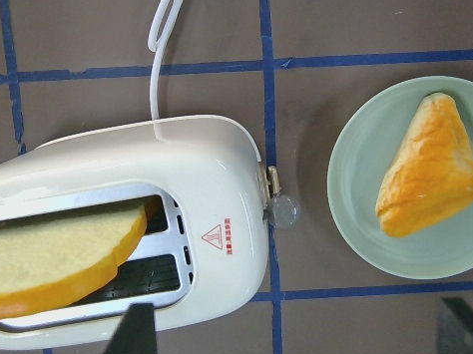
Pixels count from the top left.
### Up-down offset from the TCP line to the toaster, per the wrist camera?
up: 2.9 cm

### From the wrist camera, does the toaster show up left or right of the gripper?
left

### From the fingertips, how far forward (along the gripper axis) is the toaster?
14.0 cm

